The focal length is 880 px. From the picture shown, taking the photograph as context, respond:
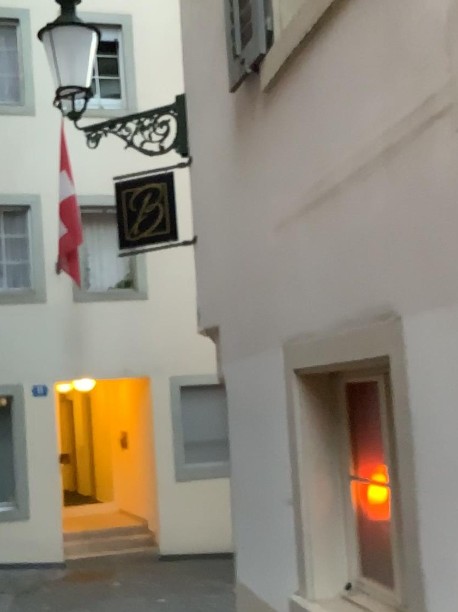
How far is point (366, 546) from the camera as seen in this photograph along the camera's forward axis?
3.82 meters

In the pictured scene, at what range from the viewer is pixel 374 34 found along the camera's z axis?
3106 mm

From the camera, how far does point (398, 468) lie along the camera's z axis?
3.00m

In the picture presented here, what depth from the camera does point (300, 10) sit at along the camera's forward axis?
12.6 feet

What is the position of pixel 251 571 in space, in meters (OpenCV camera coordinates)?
(0.12, 1.43, 4.72)

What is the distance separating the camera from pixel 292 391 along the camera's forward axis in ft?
14.1

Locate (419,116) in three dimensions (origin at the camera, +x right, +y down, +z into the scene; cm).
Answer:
(58, -58, 276)

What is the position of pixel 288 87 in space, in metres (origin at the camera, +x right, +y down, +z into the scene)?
(0.27, -0.99, 4.08)

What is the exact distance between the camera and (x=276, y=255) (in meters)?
4.25

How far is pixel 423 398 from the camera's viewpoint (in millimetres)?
2803

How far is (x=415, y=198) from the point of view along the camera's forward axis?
2818 millimetres

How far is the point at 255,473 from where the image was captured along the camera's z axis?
4.65 m
